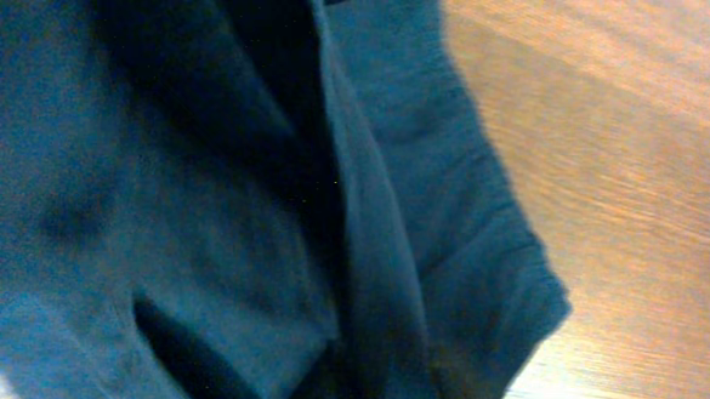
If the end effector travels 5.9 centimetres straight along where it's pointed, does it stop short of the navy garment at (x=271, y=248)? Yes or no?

yes

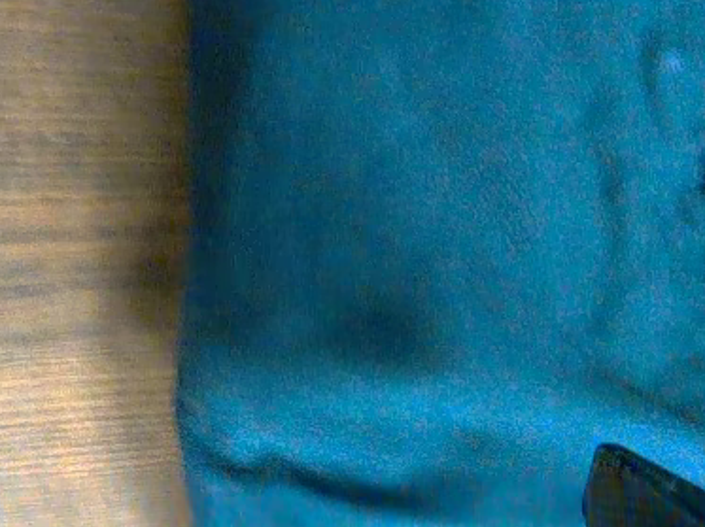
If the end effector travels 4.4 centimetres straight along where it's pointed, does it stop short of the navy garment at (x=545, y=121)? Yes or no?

yes

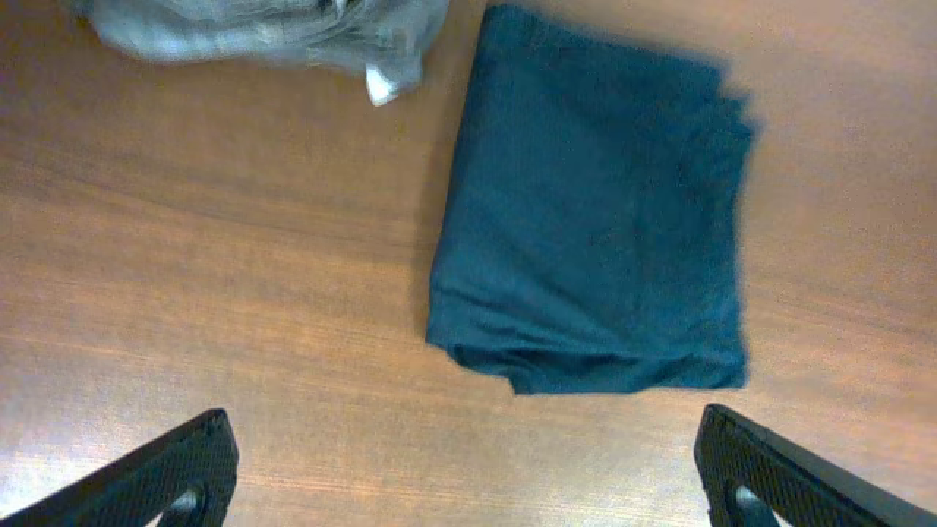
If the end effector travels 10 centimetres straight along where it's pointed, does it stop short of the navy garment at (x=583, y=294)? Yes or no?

yes

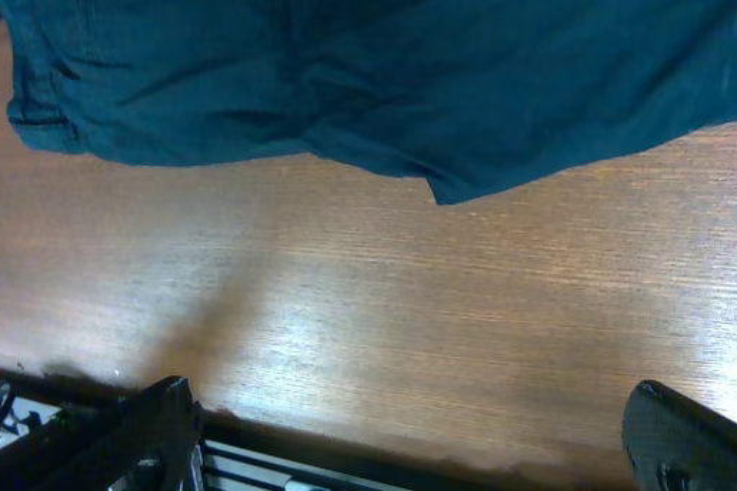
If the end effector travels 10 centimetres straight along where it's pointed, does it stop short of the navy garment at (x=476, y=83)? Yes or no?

yes

